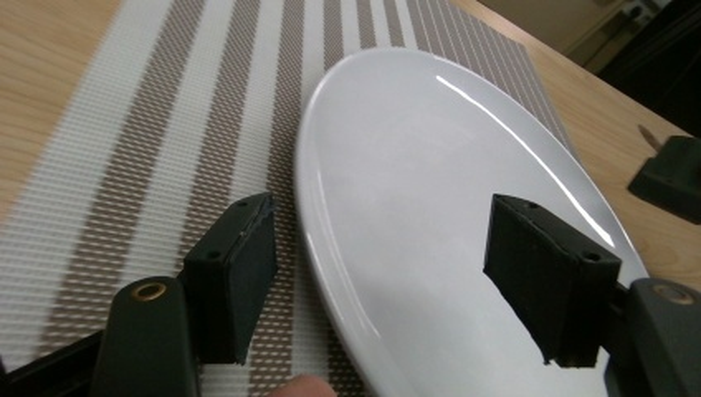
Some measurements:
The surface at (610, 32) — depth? 1657 mm, roughly.
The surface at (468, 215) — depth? 169 mm, roughly.
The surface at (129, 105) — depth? 112 mm, roughly.
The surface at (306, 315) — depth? 107 mm, roughly.
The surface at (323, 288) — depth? 92 mm, roughly.
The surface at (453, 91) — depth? 201 mm, roughly.
